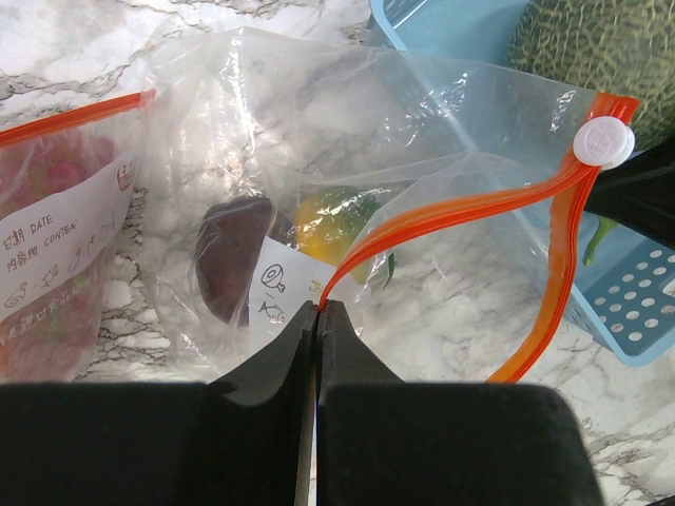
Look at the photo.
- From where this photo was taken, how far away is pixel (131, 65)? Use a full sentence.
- The estimated depth of pixel (131, 65) from the camera is 27.6 cm.
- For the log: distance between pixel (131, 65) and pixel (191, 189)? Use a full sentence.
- Pixel (131, 65) and pixel (191, 189) are 8.9 cm apart.
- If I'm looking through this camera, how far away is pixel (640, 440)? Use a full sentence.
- The camera sees pixel (640, 440) at a depth of 39.2 cm.
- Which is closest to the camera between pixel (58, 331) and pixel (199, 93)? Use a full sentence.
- Comparing pixel (58, 331) with pixel (199, 93), the nearer to the camera is pixel (58, 331).
